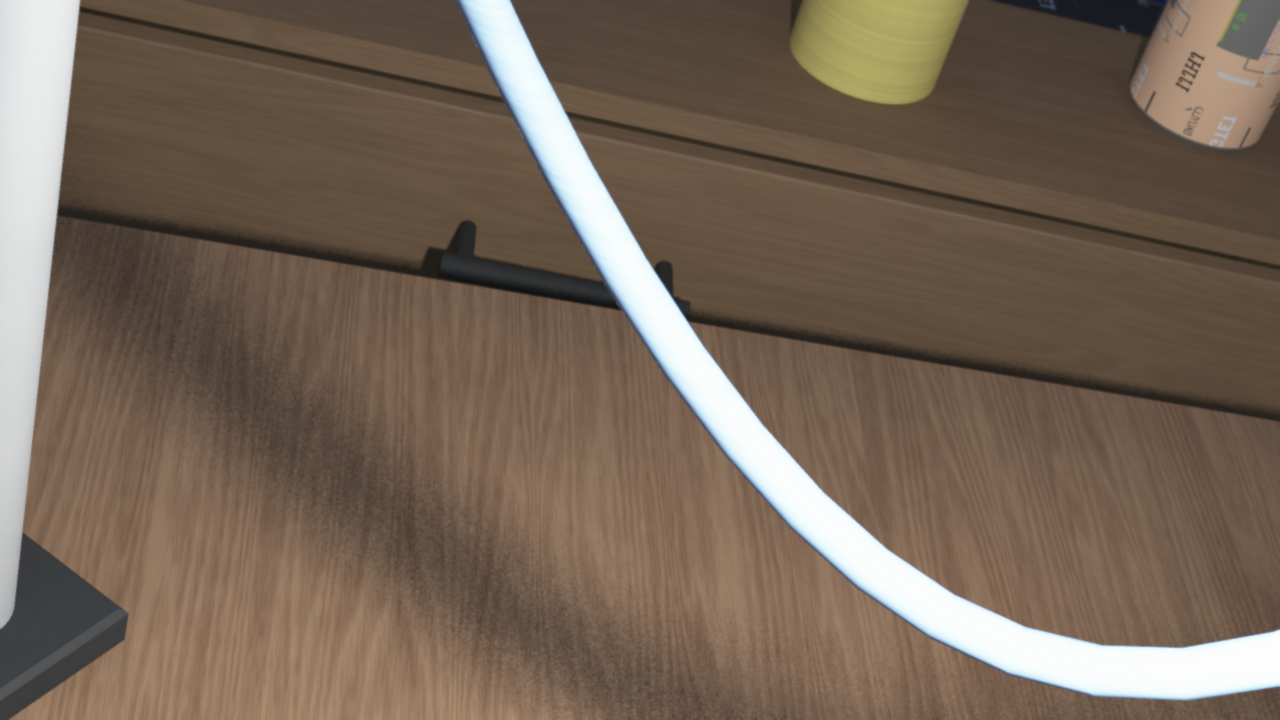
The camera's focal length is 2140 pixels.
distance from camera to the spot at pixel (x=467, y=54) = 89.7 centimetres
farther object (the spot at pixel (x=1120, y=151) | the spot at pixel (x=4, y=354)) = the spot at pixel (x=1120, y=151)
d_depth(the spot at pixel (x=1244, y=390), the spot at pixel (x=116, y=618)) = 38.6 centimetres
